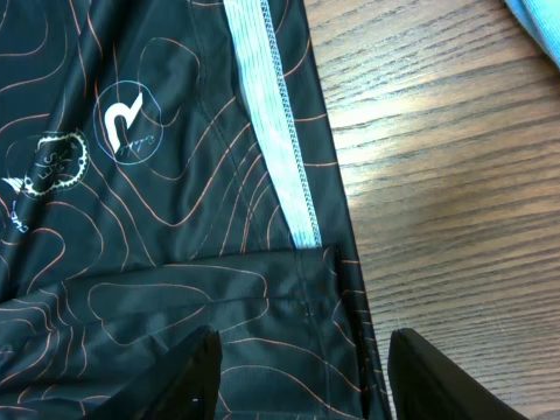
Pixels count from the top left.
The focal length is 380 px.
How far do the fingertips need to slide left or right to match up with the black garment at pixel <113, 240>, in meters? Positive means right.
-0.111
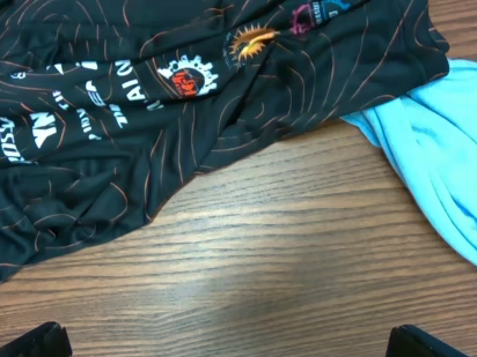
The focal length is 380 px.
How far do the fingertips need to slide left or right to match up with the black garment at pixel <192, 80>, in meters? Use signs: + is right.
-0.027
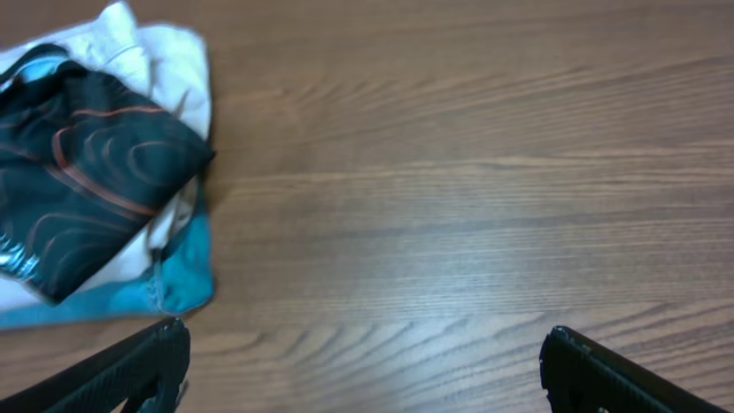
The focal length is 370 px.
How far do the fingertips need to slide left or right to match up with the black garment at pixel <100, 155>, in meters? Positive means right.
-0.193
